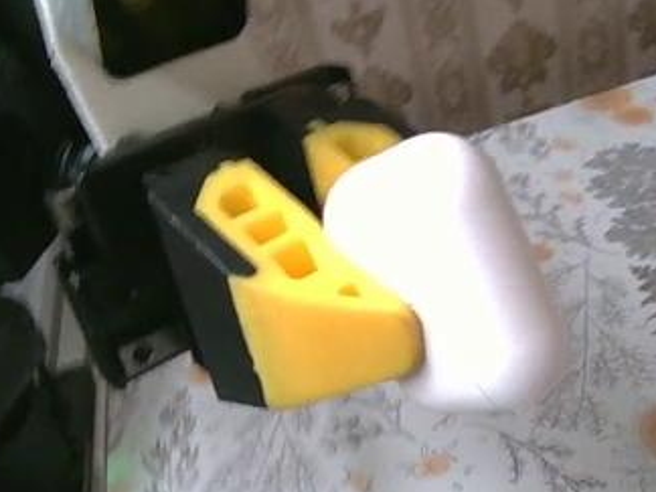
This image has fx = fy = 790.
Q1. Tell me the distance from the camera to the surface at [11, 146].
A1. 28.7 centimeters

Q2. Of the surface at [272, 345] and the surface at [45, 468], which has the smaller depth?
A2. the surface at [272, 345]

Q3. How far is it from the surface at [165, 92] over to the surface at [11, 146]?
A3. 9.8 centimeters

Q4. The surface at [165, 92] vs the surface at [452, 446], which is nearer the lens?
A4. the surface at [165, 92]

